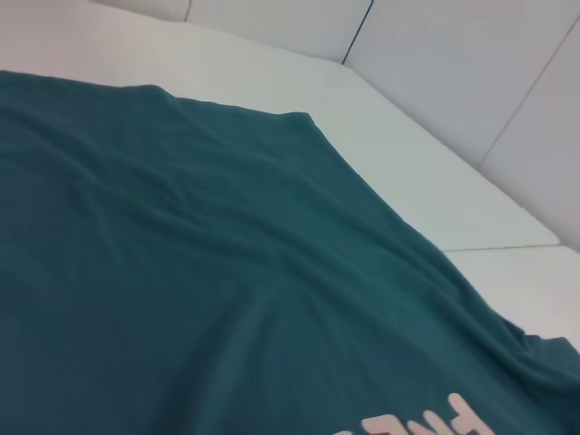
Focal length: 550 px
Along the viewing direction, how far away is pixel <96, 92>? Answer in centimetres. 57.9cm.
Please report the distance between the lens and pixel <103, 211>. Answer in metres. 0.429m, roughly.
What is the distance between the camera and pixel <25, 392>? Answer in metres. Around 0.283m.
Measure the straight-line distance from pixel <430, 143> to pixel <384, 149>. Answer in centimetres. Around 16.8cm.
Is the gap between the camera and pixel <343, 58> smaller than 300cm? yes
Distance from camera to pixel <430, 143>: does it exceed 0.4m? yes
